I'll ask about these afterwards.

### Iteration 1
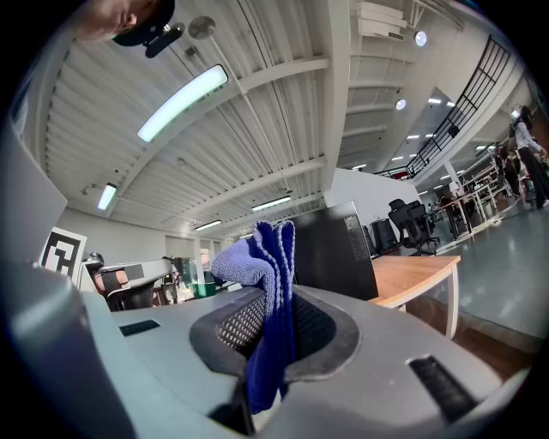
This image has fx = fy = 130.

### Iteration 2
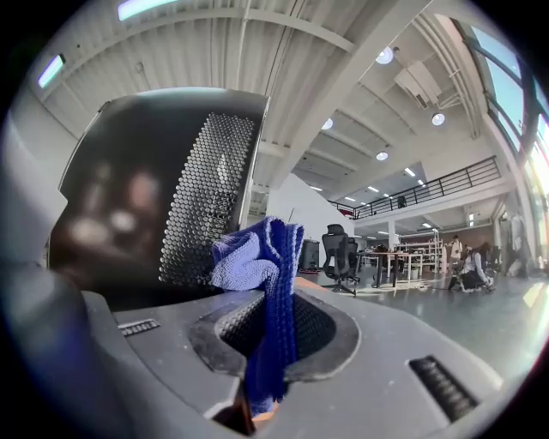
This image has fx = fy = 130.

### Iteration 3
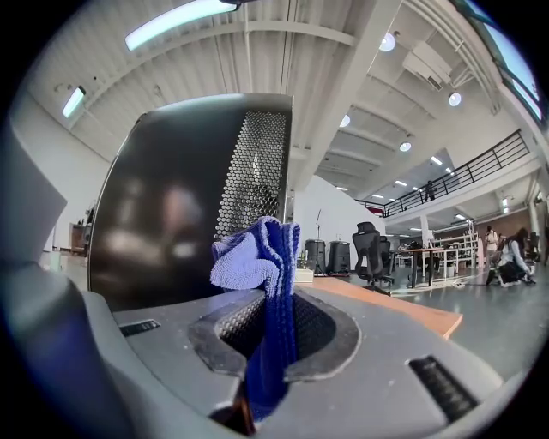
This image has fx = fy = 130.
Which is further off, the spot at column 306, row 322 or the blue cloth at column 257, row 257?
blue cloth at column 257, row 257
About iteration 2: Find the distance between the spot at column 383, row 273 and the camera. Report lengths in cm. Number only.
316
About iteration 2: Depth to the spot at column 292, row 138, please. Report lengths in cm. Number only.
210
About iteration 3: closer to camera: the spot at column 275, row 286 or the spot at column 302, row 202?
spot at column 275, row 286
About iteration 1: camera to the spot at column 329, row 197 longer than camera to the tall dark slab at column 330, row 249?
Yes
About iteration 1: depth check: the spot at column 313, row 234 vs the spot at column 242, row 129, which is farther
spot at column 242, row 129
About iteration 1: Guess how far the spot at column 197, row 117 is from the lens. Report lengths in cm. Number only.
110
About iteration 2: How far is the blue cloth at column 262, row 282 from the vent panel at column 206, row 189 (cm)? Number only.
10
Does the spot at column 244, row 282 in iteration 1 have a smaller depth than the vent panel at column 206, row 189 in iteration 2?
Yes
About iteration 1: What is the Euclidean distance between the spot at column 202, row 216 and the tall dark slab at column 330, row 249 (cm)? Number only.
443
